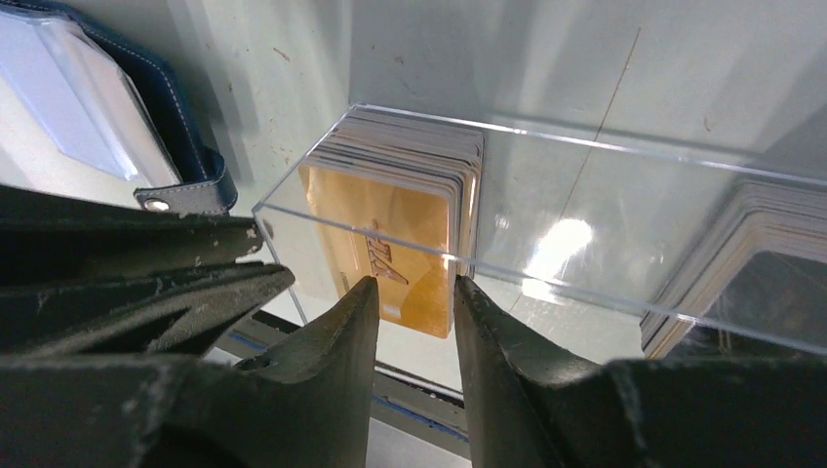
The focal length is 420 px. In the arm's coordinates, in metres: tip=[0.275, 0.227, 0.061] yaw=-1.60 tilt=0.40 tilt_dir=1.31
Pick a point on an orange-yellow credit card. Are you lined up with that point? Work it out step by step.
Orange-yellow credit card: at (386, 209)
Where the gripper would land: (424, 266)
Error right in the image: about -0.014 m
Error up in the image: about 0.025 m
Image right, in the arm's axes = (cos(yaw), sin(yaw)) = (cos(-1.60), sin(-1.60)) = (-0.029, -1.000)
Image up, in the arm's axes = (-sin(yaw), cos(yaw)) = (1.000, -0.029)
Move = error right * image right + error up * image up = -0.014 * (-0.029, -1.000) + 0.025 * (1.000, -0.029) = (0.025, 0.013) m
Target = tip + move = (0.275, 0.227) + (0.025, 0.013) = (0.300, 0.240) m
Length of the move = sqrt(0.025^2 + 0.013^2) = 0.028 m
Lined up (within 0.02 m)? 0.028 >= 0.02, so no
